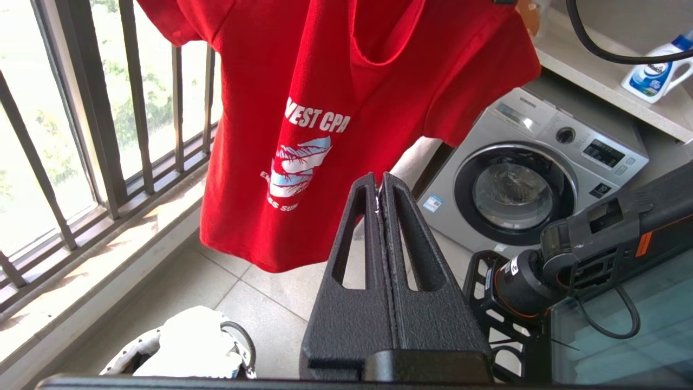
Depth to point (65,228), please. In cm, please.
About 85.2 cm.
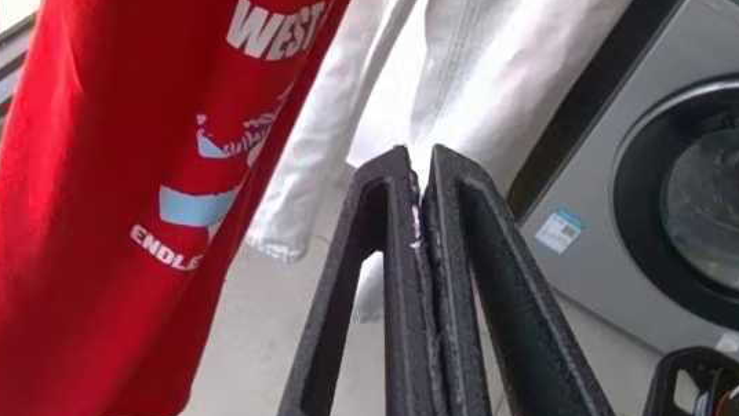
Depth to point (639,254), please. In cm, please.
About 157.9 cm.
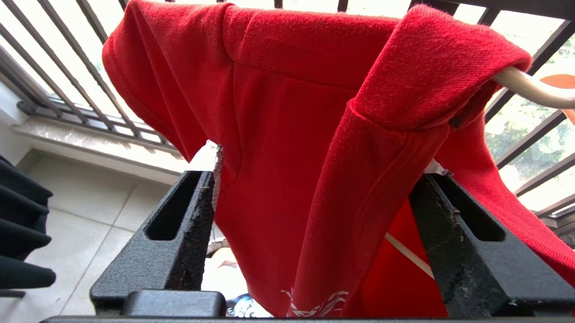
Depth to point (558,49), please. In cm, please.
About 51.9 cm.
